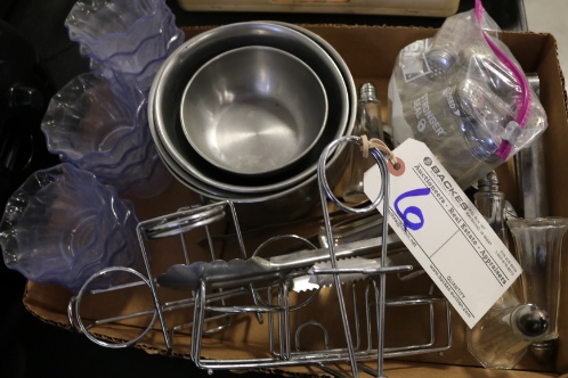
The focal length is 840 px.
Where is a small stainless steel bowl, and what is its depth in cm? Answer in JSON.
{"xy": [253, 111], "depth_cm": 84.3}
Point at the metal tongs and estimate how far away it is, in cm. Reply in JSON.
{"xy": [262, 266], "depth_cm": 63.7}
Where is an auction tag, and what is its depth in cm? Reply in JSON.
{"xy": [444, 232], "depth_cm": 68.5}
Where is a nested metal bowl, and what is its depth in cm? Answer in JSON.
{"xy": [204, 54], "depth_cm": 80.7}
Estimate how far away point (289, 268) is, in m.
0.651
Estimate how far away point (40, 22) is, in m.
0.952
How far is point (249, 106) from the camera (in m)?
0.844
